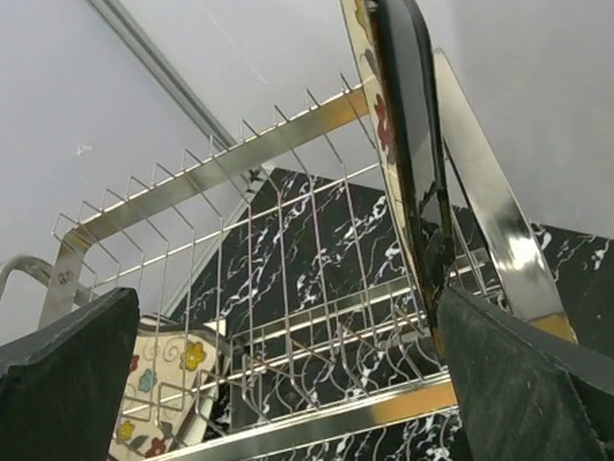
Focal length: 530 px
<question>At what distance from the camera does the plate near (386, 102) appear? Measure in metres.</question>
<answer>Depth: 0.163 m.</answer>
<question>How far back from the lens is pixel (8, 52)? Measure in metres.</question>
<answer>0.734 m or so.</answer>
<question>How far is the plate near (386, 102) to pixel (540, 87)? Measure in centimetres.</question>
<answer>Around 39.6 cm.</answer>
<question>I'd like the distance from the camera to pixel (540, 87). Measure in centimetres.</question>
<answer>Around 49.6 cm.</answer>
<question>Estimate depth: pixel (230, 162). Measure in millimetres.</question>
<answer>The depth is 460 mm.</answer>
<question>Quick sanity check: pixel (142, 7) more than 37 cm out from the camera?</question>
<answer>Yes.</answer>
